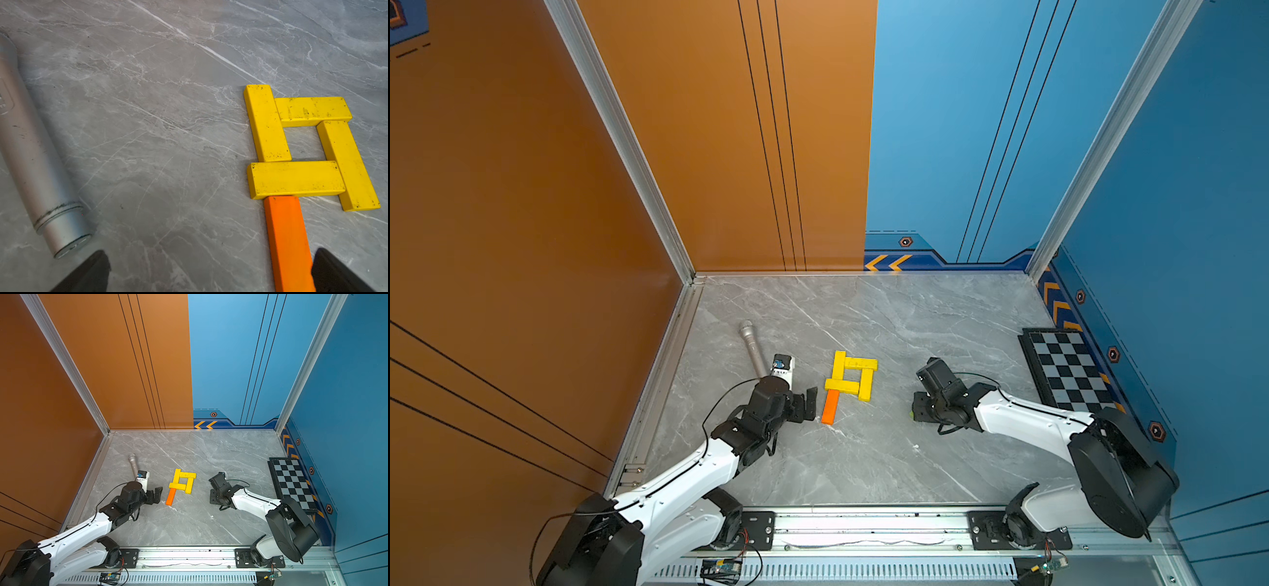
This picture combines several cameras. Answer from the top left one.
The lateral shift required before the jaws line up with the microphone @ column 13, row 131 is 0.155 metres left.
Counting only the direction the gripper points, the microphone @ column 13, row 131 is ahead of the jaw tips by 0.086 metres.
